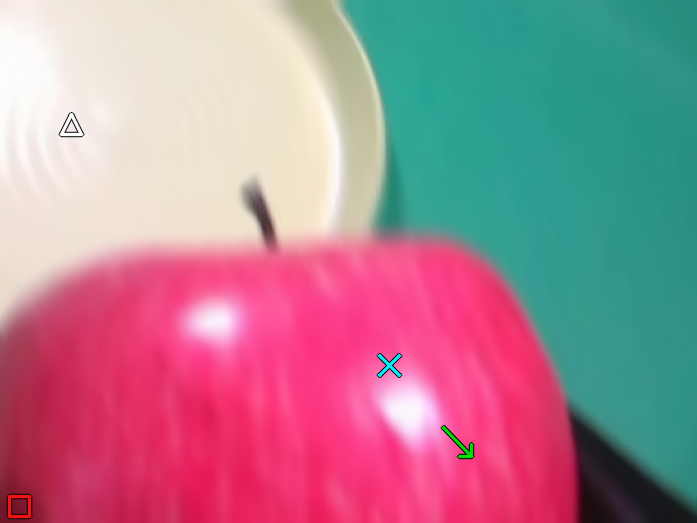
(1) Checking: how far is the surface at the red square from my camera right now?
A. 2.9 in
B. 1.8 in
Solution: A
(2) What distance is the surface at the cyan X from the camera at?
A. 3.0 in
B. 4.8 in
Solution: A
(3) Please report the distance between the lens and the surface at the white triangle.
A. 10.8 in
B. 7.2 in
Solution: A
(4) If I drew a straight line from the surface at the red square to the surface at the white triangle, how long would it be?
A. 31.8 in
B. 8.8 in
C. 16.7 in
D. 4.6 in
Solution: B
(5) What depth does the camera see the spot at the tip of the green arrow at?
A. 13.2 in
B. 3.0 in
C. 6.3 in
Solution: B
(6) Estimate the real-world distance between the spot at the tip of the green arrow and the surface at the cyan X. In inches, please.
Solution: 0.4 in
